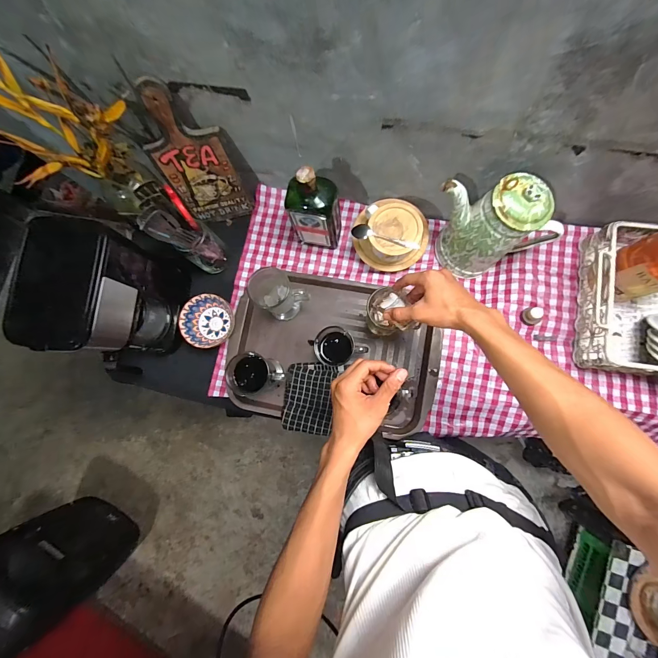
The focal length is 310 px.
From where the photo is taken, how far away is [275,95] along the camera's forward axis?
1.483ft

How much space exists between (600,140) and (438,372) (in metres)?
0.43

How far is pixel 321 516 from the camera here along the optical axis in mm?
355

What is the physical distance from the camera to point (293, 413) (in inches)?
24.20

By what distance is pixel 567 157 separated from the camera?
0.46 m

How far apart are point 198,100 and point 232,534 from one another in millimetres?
1403

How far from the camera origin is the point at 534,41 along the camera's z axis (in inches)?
12.73

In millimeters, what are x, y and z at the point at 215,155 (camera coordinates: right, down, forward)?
(-206, -317, 564)

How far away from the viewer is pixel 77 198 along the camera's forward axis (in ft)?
5.42

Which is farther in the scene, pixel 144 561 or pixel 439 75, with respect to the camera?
pixel 144 561

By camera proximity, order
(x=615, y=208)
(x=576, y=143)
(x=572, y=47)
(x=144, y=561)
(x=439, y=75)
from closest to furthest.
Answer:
(x=572, y=47)
(x=439, y=75)
(x=576, y=143)
(x=615, y=208)
(x=144, y=561)

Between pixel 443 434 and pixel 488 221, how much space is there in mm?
403

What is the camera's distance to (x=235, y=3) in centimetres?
34.3

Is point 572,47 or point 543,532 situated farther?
point 543,532

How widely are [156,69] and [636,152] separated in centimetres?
68.8

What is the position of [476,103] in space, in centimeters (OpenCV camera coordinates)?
(19.2, -29.5, 40.5)

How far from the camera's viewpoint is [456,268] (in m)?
0.63

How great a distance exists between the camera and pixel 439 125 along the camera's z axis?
449mm

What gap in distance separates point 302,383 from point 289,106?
1.551 feet

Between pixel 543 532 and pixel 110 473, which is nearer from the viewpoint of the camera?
pixel 543 532

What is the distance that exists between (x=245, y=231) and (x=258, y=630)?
676mm

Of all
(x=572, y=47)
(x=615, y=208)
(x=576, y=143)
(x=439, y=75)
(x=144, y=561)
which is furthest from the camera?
(x=144, y=561)

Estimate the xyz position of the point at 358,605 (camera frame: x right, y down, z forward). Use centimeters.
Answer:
(3.1, 28.9, 32.4)
